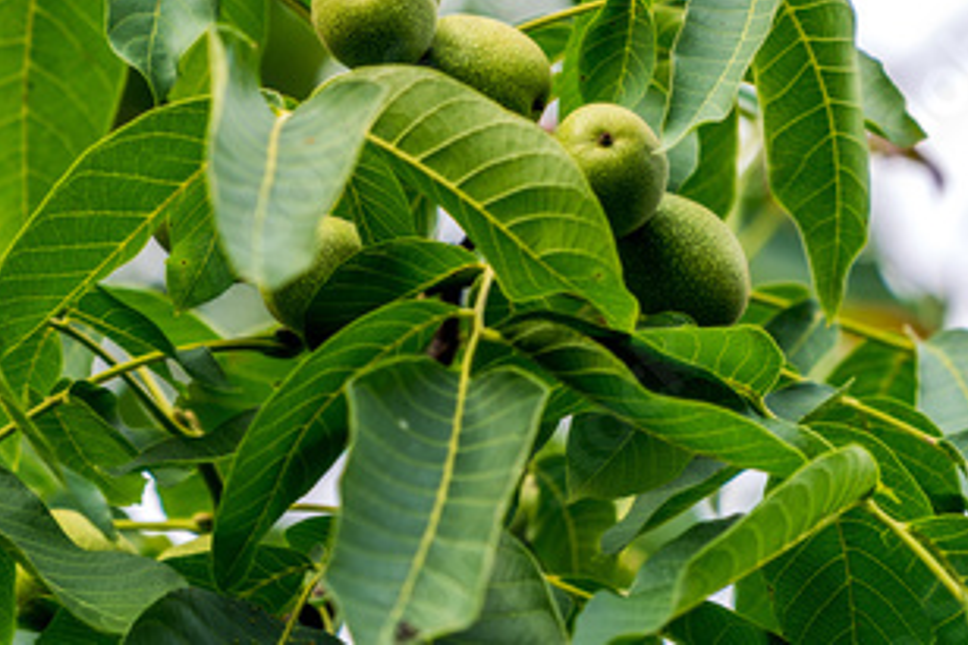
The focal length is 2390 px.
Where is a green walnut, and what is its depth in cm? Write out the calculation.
Pixel: (686, 265)
Endpoints: (639, 228), (743, 309)
Span in the image = sqrt((743 - 639)**2 + (309 - 228)**2) = 132 px
Physical span ~ 4.0 cm
Distance = focal length * physical span / span in the image = 2390 * 4.0 / 132 = 72.4 cm
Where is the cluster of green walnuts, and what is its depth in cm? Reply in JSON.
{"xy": [517, 77], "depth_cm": 73.6}
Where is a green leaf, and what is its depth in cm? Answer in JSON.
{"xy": [26, 42], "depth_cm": 86.7}
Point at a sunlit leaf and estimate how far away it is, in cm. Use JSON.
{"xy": [818, 127], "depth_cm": 75.0}
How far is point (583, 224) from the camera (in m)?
0.639
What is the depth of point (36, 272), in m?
0.660
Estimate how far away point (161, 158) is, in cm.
65.6
